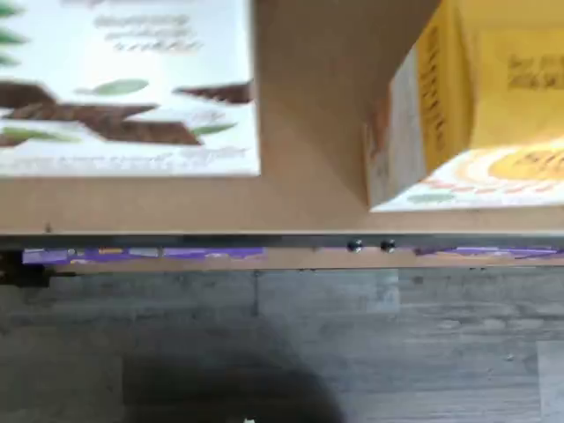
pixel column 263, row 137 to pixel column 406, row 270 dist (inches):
30
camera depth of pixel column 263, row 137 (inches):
11
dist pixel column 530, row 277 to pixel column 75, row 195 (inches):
36
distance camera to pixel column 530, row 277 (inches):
39
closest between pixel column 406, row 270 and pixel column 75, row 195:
pixel column 75, row 195
